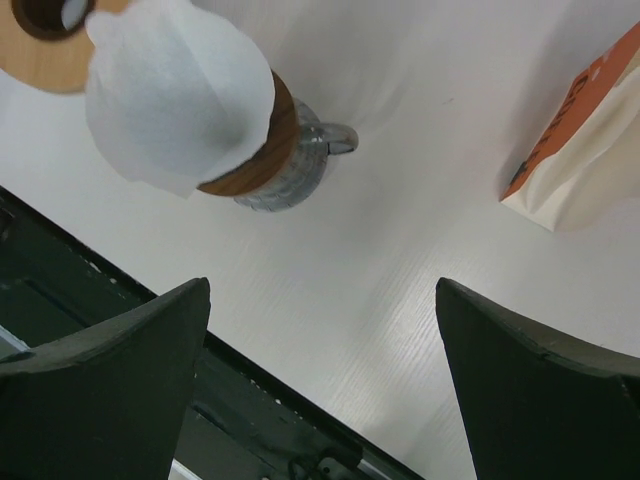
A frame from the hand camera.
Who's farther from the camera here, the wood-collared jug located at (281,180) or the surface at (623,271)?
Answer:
The surface at (623,271).
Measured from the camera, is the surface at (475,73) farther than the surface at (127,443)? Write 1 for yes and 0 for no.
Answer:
1
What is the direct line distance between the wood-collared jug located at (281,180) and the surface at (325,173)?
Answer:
9 centimetres.
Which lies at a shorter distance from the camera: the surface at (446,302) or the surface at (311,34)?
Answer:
The surface at (446,302).
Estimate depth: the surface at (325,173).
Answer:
37 centimetres.
